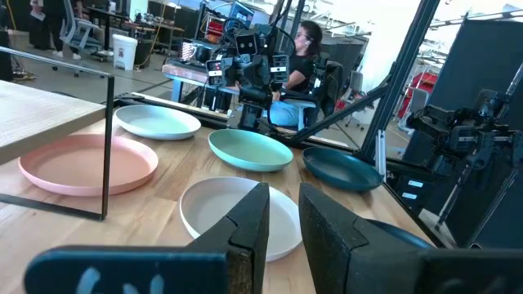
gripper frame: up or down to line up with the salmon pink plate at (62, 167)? down
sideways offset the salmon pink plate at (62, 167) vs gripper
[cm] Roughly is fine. left: 32 centimeters
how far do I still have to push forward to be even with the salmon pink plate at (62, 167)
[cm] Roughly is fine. 28 centimeters
